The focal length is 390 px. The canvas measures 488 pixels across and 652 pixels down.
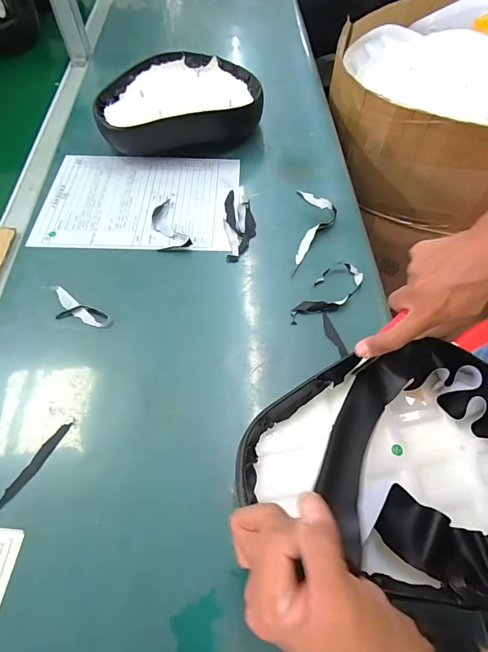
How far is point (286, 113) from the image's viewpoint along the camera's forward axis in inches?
29.55

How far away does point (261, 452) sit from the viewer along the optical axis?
34.9 cm

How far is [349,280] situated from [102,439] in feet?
1.163

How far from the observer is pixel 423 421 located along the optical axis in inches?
14.65

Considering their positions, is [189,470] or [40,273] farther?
[40,273]

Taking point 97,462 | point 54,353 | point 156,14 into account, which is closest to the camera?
point 97,462

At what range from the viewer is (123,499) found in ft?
1.235

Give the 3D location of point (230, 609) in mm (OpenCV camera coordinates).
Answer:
(-11, 232, 328)

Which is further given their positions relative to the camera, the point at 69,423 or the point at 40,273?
the point at 40,273

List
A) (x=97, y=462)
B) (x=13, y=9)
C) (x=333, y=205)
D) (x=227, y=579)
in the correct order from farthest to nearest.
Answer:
(x=13, y=9), (x=333, y=205), (x=97, y=462), (x=227, y=579)

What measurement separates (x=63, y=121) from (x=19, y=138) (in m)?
0.368

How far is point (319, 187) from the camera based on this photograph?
604 mm

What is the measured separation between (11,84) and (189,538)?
108.2 cm

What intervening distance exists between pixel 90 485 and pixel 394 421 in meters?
0.298

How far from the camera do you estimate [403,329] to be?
31.6cm

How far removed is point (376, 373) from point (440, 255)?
12.1 cm

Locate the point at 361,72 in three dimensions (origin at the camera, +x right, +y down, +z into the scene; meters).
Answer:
(0.254, -0.547, 0.803)

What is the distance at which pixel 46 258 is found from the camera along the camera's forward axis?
0.531 meters

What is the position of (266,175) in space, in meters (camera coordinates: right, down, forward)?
(0.038, -0.248, 0.622)

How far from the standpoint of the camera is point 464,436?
0.364 m

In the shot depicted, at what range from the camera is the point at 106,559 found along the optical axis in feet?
1.151

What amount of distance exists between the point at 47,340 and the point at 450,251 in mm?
434

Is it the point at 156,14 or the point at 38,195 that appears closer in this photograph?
the point at 38,195
